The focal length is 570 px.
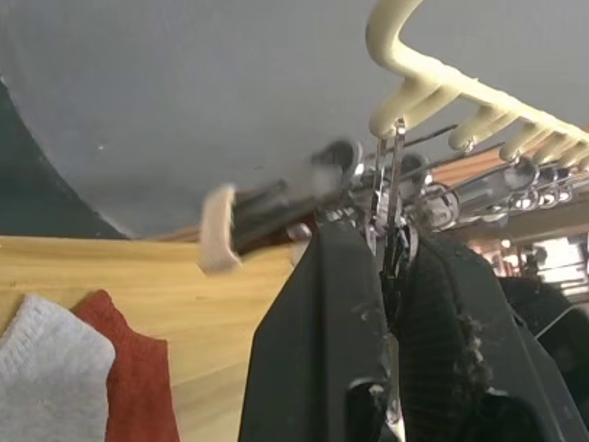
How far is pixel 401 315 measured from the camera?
86 mm

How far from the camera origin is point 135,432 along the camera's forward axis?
364mm

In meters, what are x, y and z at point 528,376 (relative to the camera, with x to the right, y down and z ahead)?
(0.027, 0.018, 0.064)

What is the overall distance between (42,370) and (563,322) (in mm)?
280

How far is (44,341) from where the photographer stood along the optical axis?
334 millimetres

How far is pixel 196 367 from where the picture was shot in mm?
433

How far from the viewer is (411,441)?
7.2 centimetres

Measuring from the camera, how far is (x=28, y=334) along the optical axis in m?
0.327

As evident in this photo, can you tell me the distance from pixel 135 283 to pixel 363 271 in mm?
356

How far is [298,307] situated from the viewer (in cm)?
7.3

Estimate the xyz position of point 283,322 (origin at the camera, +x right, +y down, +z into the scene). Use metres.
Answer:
(-0.001, 0.013, 0.072)

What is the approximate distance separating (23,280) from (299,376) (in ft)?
1.036

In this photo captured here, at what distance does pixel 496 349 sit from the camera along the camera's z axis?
6.6 cm

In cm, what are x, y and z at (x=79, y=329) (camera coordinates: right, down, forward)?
(-13.1, 6.6, 35.6)

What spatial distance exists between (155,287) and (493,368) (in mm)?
382

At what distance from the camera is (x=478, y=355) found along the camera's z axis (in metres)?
0.064
